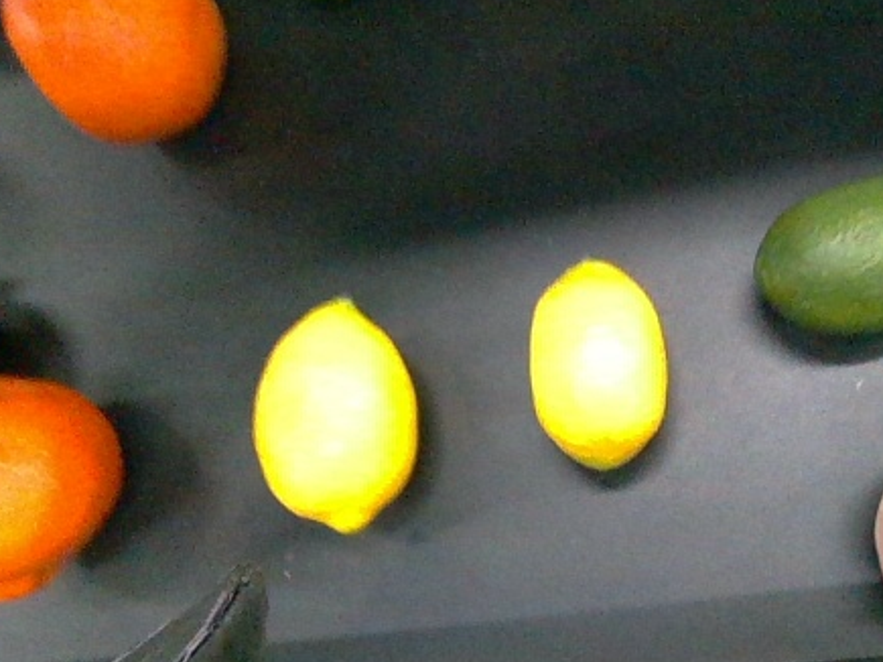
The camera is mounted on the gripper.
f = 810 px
### Suppose a grasp at the current spot misses the avocado. Seen from the camera, which side of the empty grasp is the avocado on, left or right?
1. left
2. right
2

### Say the avocado is blown leftward. Does it drift toward the edge or the middle of the image?
1. the middle
2. the edge
1

